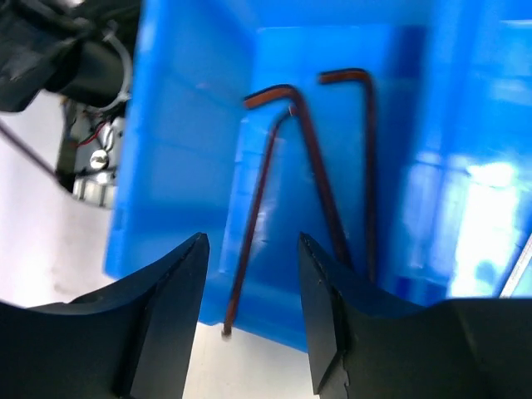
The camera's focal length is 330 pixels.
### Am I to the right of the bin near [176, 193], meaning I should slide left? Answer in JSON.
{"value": true}

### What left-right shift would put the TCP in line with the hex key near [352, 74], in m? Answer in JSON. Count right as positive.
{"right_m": 0.066}

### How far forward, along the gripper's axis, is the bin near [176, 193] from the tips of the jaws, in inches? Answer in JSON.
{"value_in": 2.1}

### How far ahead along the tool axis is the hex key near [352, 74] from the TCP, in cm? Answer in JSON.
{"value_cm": 13.6}

